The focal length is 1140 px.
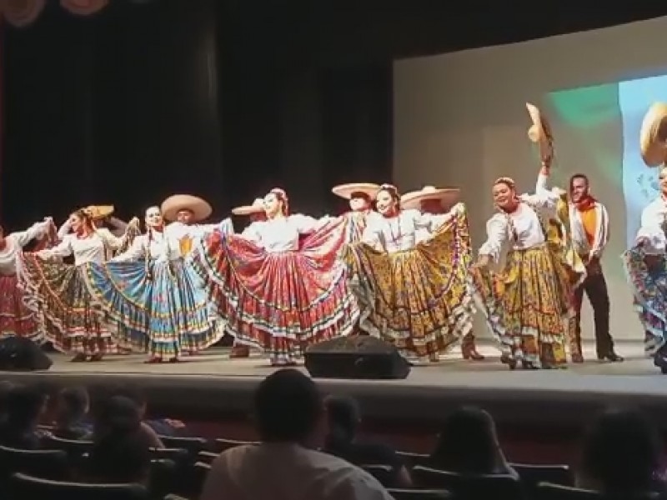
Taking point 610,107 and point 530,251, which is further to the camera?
point 610,107

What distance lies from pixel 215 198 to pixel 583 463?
7.73 m

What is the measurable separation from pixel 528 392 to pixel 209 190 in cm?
550

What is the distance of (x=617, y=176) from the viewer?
359 inches

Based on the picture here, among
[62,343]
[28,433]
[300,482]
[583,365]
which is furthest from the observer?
[62,343]

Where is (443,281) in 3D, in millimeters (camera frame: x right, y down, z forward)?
(643, 183, 6699)

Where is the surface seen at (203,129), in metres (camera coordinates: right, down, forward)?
(-1.13, -1.05, 9.98)

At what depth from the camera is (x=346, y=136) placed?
33.4ft

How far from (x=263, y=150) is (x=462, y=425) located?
7592 millimetres

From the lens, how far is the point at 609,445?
7.30 ft

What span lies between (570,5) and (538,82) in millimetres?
1418

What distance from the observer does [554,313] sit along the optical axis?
20.3ft

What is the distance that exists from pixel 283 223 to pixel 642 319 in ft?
8.42

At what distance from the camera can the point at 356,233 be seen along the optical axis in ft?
23.4

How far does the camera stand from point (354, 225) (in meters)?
7.17

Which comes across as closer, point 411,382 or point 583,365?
point 411,382

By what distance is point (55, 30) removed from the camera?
10875mm

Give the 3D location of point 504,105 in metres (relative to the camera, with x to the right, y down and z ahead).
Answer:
(1.47, -1.25, 9.83)

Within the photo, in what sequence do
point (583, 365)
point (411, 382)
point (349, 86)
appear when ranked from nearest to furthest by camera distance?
point (411, 382), point (583, 365), point (349, 86)

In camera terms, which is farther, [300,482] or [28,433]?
[28,433]

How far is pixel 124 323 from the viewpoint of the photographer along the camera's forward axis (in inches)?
305

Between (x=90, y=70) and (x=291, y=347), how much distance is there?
15.5ft

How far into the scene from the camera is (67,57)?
10.7 meters
